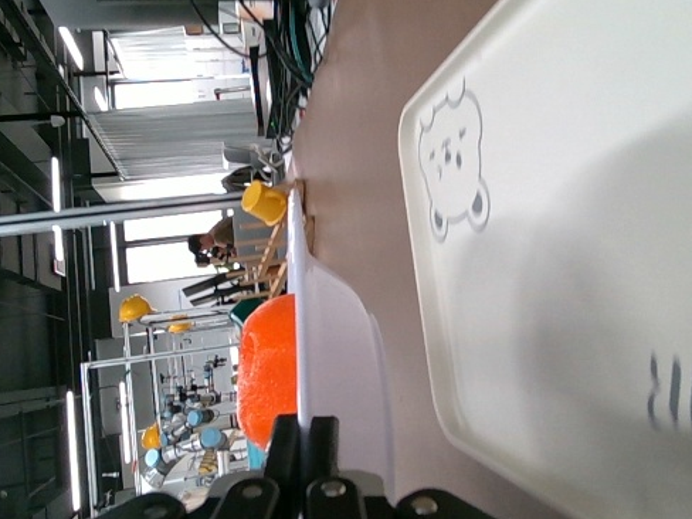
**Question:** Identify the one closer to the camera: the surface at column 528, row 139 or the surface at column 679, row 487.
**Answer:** The surface at column 679, row 487.

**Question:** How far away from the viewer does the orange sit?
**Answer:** 215mm.

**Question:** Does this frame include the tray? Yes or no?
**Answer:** Yes.

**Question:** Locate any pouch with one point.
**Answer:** Not in this picture.

